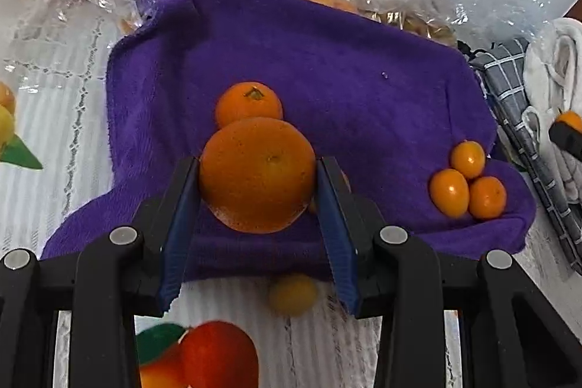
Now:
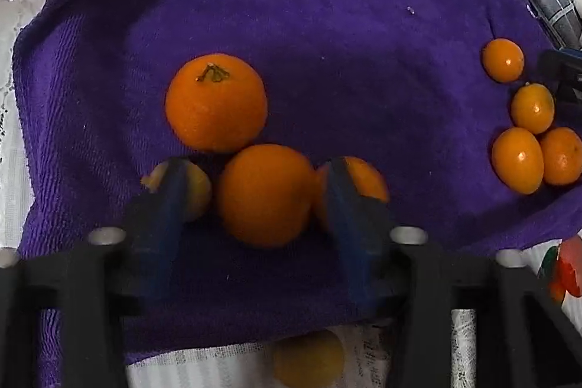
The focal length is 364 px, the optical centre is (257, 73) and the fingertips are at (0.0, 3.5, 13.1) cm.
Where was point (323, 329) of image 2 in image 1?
[304, 270]
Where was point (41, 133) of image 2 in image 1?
[126, 115]
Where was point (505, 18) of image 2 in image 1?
[458, 92]
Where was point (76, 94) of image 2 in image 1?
[158, 92]
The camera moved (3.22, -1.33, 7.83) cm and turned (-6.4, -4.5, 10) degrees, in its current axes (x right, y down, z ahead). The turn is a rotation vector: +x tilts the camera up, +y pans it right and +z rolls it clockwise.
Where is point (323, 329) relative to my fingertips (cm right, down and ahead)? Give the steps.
In image 1: (304, 270)
Lens distortion: too large to triangulate
Depth ≈ 10.7 cm
Right of the camera ≈ 2.4 cm
Down from the camera ≈ 9.3 cm
Offset = (right, down, depth) − fingertips = (2.4, 9.3, 10.7) − (0.0, 3.5, 13.1) = (2.4, 5.8, -2.4) cm
Would closing now pinch that exact spot? no
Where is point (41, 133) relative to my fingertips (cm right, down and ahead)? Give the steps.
In image 1: (126, 115)
Lens distortion: too large to triangulate
Depth ≈ 11.7 cm
Right of the camera ≈ -8.0 cm
Down from the camera ≈ 2.2 cm
Offset = (right, down, depth) − fingertips = (-8.0, 2.2, 11.7) − (0.0, 3.5, 13.1) = (-8.0, -1.3, -1.4) cm
Would closing now pinch that exact spot? no
